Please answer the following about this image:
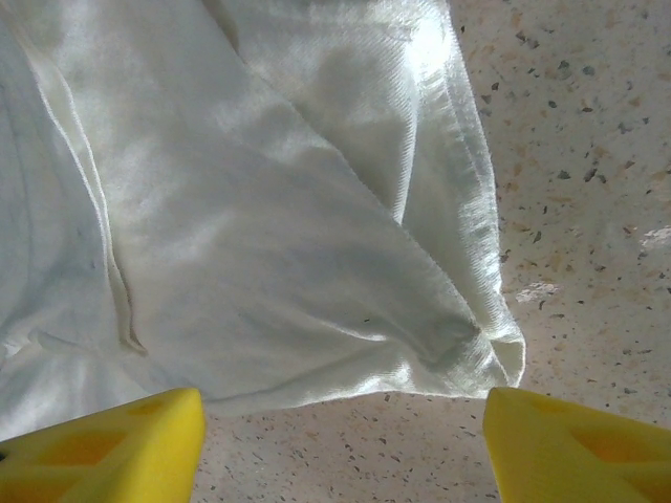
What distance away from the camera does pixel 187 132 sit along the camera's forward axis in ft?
0.416

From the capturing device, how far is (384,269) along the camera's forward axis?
4.70 inches

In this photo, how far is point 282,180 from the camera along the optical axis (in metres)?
0.121

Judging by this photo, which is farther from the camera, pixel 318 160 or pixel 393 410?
pixel 393 410

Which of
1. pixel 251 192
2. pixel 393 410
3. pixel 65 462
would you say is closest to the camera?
pixel 65 462

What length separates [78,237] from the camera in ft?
0.517

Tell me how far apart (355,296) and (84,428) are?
0.076 meters

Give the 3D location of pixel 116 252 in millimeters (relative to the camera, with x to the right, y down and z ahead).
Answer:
(-83, -1, 154)

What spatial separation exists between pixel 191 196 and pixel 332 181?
5.2 cm

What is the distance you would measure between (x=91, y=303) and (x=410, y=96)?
148 millimetres

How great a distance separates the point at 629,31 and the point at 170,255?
0.145 metres

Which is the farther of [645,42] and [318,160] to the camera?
[318,160]

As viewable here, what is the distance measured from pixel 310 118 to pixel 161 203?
0.210 feet

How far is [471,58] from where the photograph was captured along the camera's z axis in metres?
0.098

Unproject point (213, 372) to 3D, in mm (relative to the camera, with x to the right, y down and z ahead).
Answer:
(-48, 45, 158)

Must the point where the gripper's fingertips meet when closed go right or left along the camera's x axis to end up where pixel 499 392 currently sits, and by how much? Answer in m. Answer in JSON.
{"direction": "right", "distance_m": 0.033}

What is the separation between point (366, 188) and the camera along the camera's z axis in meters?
0.112

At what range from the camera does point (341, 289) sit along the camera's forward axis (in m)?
0.128

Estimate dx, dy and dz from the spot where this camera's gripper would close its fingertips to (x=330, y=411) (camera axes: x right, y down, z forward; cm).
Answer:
(-0.4, 2.9, 7.5)

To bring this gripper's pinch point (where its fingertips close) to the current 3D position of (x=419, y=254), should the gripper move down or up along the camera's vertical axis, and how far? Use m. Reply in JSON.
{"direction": "up", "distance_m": 0.035}

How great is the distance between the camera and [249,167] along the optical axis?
0.123m

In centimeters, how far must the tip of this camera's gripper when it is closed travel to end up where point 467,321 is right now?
4.3

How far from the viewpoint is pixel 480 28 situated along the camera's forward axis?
94 millimetres

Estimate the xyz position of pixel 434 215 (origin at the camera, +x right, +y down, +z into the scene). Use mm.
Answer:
(27, -11, 114)

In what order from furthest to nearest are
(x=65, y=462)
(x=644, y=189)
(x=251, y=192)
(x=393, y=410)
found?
(x=393, y=410), (x=251, y=192), (x=644, y=189), (x=65, y=462)

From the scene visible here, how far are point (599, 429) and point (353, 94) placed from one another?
0.287 feet

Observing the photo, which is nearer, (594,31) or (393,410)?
(594,31)
